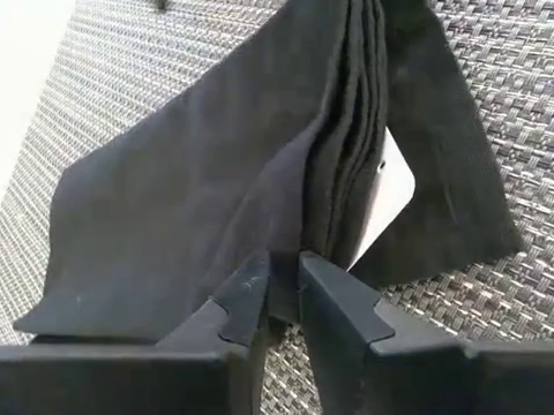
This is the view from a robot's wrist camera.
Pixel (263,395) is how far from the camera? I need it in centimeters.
14.4 cm
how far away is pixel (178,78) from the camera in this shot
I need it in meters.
0.207 m
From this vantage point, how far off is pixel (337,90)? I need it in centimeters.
13.7 cm
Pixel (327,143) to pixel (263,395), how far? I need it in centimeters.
9.8 cm
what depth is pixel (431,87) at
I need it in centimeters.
12.8 cm
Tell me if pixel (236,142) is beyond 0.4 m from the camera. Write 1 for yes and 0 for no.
0
